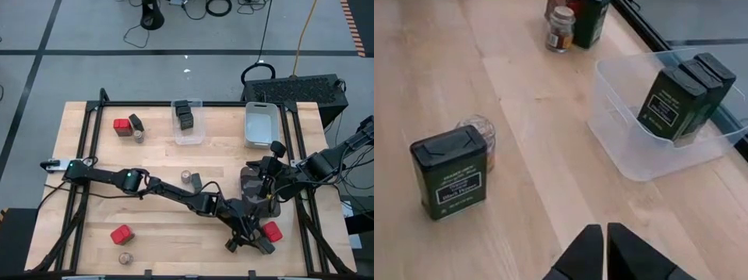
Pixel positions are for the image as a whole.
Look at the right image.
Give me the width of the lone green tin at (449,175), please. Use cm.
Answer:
Approximately 5.9 centimeters.
